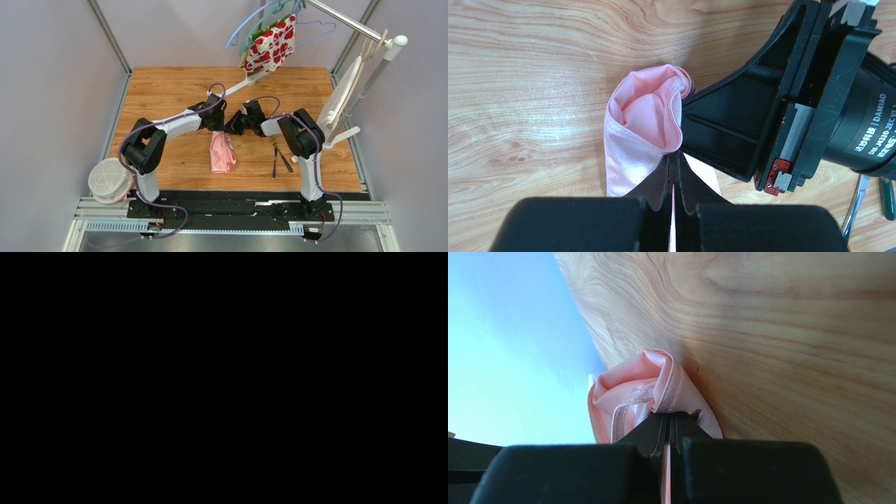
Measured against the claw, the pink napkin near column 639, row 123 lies left.
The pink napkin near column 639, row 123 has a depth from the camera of 15.0 centimeters.
